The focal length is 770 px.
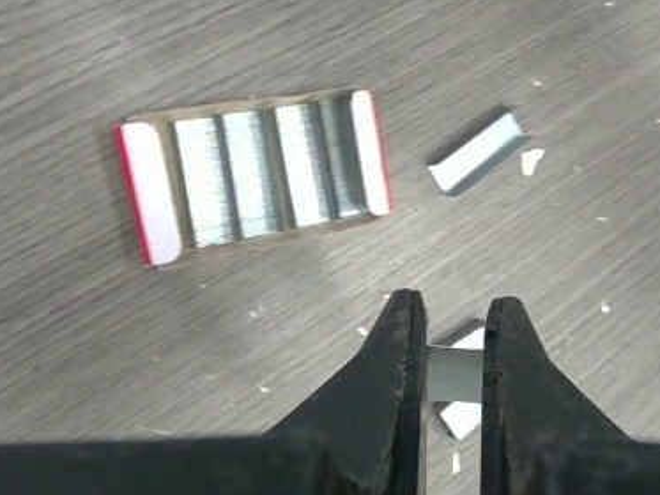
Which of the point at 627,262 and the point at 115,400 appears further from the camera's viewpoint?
the point at 627,262

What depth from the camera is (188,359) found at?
0.744ft

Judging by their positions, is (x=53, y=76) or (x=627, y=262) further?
(x=627, y=262)

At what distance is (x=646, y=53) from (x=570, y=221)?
7.3 centimetres

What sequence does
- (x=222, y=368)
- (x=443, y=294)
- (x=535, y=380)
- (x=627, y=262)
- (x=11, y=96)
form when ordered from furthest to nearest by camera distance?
(x=627, y=262) → (x=443, y=294) → (x=222, y=368) → (x=11, y=96) → (x=535, y=380)

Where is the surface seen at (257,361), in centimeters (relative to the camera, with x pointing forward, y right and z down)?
(23.3, -2.0, 3.3)

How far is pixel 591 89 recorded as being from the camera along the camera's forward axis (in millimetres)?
265

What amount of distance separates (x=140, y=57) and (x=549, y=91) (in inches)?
5.29

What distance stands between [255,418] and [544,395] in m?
0.154

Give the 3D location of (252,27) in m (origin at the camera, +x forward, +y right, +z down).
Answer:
(0.227, -0.022, -0.064)

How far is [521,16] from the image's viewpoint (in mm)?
254

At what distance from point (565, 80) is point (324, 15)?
3.55 inches

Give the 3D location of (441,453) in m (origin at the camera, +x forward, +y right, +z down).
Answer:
(0.104, 0.015, 0.028)

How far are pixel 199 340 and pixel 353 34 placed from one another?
0.335 ft

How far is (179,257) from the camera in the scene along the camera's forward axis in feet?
0.732

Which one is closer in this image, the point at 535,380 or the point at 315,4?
the point at 535,380

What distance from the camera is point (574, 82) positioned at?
0.862 feet

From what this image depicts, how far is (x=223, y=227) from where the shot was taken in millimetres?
227

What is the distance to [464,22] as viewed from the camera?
9.74 inches

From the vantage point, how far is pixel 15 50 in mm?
209

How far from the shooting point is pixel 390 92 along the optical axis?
0.791 feet

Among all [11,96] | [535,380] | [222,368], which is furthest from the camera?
[222,368]

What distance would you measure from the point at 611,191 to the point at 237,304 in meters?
0.140
